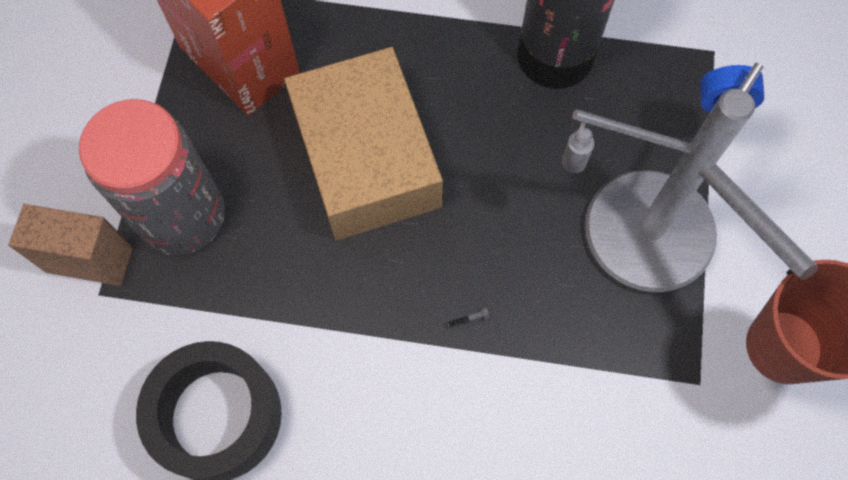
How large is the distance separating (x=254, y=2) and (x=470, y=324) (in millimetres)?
331

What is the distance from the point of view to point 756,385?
0.74 meters

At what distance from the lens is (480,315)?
2.483 ft

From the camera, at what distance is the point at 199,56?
814 mm

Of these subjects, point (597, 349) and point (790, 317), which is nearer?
point (790, 317)

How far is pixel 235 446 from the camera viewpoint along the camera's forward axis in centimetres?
68.0

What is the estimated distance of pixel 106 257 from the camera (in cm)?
73.5

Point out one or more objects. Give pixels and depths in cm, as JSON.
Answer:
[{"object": "cup", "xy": [804, 328], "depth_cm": 66.3}]

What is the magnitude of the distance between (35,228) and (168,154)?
154 mm

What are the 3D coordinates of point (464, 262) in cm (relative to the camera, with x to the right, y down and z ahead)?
(3.7, 2.1, 78.1)

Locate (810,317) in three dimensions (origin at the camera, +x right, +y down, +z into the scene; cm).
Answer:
(29.7, 5.9, 65.7)

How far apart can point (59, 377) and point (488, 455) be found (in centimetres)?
37.9

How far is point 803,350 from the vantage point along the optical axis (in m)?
0.66

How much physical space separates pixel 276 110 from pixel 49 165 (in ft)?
0.73

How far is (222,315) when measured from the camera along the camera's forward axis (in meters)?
0.77

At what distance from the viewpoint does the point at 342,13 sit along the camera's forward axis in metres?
0.87

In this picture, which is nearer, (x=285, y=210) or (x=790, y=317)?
(x=790, y=317)

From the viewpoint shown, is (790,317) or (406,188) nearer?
(790,317)
